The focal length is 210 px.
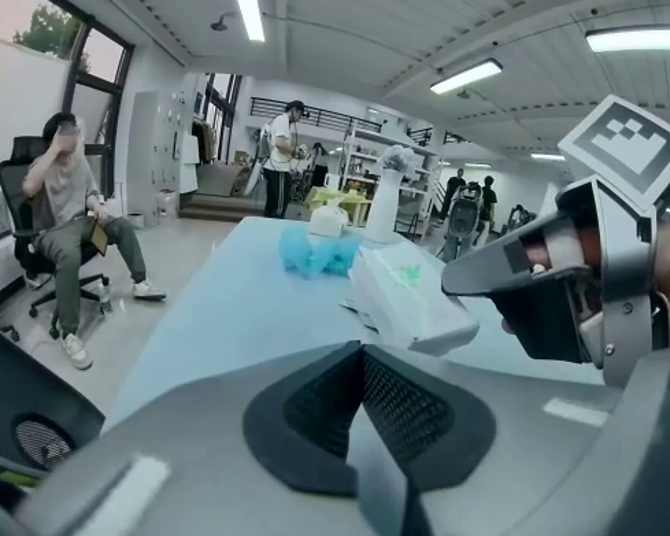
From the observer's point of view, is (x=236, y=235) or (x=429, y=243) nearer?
(x=236, y=235)

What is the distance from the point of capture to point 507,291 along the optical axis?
0.363ft

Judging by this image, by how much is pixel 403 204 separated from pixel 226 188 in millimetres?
3543

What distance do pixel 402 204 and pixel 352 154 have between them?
137.5 cm

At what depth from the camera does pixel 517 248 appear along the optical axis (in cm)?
9.9

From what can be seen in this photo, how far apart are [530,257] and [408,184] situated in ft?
14.33

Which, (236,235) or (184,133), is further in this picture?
(184,133)

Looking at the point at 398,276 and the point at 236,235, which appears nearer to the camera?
the point at 398,276

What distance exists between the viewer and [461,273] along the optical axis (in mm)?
138

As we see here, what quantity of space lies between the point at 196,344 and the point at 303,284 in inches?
7.46

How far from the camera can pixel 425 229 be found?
421.6 cm

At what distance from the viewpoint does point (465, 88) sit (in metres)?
2.04

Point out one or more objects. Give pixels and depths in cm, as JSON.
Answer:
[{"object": "table", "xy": [237, 295], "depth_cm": 29.7}, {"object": "white packet", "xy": [407, 300], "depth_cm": 16.5}]

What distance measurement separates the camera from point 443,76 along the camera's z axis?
2.03 meters

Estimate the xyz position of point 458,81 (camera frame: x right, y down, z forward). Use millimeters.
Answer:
(1520, -2328, 1705)

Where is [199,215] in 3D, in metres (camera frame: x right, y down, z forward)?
(-2.379, -0.847, 3.239)

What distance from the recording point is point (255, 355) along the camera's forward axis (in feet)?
0.69

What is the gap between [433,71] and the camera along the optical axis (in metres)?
1.89
